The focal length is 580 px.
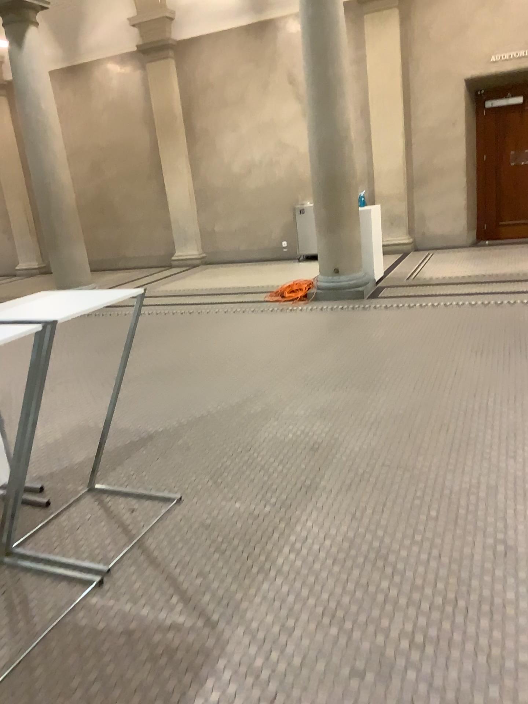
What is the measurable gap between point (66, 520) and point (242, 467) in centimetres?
93

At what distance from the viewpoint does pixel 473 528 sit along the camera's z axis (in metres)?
2.45

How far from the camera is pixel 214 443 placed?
354 cm

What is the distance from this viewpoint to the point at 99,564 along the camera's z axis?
248 cm

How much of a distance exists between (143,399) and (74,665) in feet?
8.45

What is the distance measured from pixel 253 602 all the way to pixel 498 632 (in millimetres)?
841

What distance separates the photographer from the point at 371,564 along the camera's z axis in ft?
7.54

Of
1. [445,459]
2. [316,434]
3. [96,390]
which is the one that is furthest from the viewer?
[96,390]

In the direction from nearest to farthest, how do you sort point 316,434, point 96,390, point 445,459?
point 445,459
point 316,434
point 96,390

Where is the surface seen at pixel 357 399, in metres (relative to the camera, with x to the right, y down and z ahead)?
(0.64, 0.37, 3.97)

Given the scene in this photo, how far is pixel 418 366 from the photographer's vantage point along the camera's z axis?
4.50 meters

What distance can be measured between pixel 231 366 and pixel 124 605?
9.14 feet

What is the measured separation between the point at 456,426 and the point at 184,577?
1.85 m

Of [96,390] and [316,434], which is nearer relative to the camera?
[316,434]

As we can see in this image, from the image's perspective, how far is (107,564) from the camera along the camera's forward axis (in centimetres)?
248

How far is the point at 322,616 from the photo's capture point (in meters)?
2.05

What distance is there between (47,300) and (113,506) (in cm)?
112

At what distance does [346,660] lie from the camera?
1856 mm

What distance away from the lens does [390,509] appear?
2.66 metres

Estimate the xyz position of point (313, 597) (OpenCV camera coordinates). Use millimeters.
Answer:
(187, 929, 2150)

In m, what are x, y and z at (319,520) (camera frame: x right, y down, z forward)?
(0.25, 0.79, 2.64)

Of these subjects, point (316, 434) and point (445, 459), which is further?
point (316, 434)
